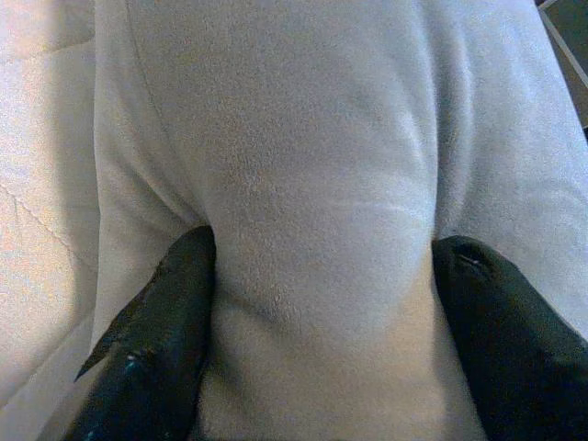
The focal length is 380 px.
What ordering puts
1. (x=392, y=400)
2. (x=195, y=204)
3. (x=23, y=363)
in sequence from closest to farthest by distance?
(x=392, y=400)
(x=195, y=204)
(x=23, y=363)

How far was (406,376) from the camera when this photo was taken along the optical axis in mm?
71

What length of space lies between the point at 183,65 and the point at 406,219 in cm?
5.9

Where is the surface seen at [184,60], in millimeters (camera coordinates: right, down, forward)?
(-25, -36, 81)

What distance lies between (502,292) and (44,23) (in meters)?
0.218

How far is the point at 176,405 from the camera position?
2.63 inches

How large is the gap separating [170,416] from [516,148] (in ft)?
0.347

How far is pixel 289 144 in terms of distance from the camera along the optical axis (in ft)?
0.246

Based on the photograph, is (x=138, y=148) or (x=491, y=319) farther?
(x=138, y=148)

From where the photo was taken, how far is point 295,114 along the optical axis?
0.246 feet

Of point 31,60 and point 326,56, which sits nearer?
point 326,56

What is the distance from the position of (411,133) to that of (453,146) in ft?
0.065

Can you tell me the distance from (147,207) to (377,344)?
2.95 inches

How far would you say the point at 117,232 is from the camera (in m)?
0.114

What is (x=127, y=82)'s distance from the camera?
0.314 ft

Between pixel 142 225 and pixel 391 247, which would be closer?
pixel 391 247

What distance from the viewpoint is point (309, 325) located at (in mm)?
69

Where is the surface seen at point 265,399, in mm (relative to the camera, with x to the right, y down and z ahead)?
(-6, 33, 69)

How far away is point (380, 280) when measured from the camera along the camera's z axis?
0.241ft

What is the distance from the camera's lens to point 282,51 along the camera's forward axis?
2.98 inches

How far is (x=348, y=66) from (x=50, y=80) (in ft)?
0.501

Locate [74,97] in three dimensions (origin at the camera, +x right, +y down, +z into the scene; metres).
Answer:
(-0.101, -0.057, 0.168)

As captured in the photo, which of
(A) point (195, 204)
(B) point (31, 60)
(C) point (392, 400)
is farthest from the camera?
(B) point (31, 60)
